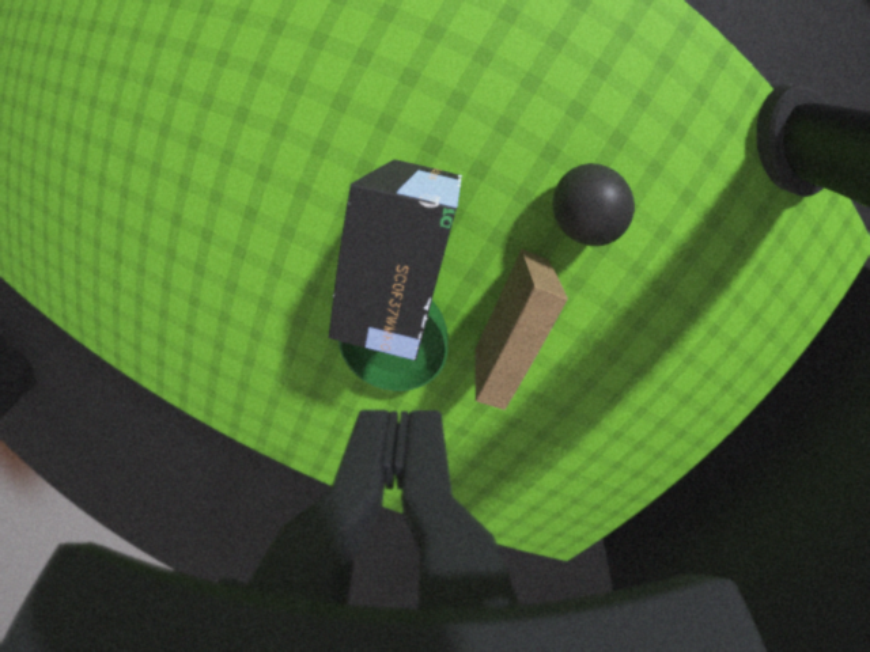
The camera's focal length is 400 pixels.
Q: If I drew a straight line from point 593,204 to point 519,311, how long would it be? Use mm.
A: 76 millimeters
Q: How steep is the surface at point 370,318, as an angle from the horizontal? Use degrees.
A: 0 degrees
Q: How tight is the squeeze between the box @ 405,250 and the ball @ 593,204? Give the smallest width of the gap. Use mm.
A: 59 millimeters
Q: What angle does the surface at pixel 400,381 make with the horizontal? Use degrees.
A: 86 degrees
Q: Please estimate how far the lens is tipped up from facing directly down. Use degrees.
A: 30 degrees
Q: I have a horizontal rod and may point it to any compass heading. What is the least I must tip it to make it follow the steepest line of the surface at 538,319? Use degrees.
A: 0 degrees
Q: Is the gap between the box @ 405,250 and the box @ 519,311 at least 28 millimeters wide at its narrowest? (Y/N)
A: Y
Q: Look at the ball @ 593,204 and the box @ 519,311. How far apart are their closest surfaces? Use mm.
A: 26 millimeters
